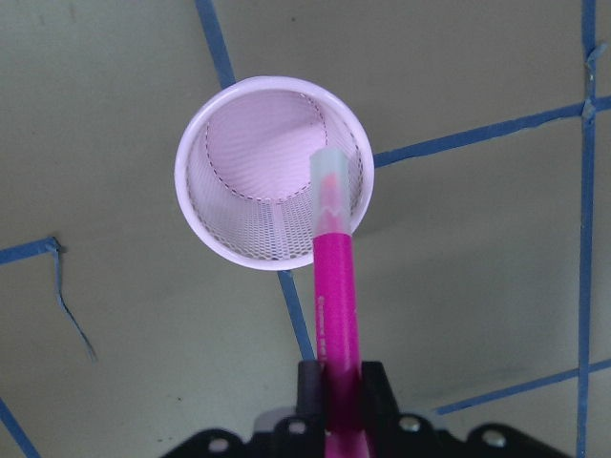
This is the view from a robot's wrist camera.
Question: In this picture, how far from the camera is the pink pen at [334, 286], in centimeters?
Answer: 16.0

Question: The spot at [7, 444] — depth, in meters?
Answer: 0.354

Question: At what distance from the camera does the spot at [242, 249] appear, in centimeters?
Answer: 22.2

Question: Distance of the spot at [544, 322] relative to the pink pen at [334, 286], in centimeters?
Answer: 29.9

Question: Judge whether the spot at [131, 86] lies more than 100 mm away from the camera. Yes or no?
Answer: yes

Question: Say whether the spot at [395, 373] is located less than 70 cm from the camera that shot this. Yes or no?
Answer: yes

